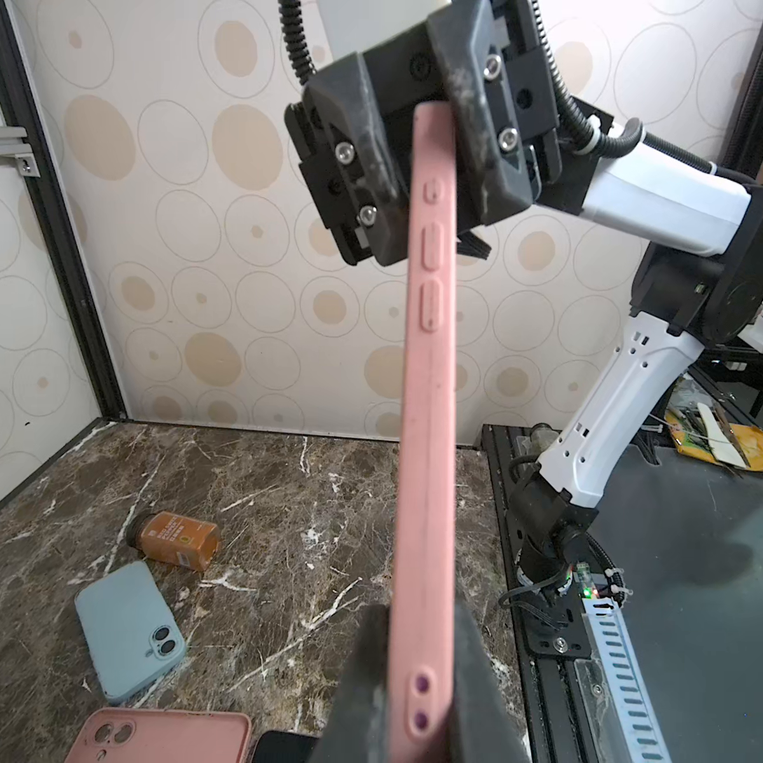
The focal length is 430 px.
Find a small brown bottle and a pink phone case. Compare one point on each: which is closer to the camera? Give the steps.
Small brown bottle: at (171, 538), depth ≈ 52.2 cm
Pink phone case: at (421, 610), depth ≈ 7.2 cm
Depths: 7.2 < 52.2
Closer: pink phone case
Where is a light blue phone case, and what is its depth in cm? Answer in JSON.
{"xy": [129, 626], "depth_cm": 46.3}
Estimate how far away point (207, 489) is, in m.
0.65
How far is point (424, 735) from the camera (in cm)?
6.6
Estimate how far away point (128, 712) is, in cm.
40.1
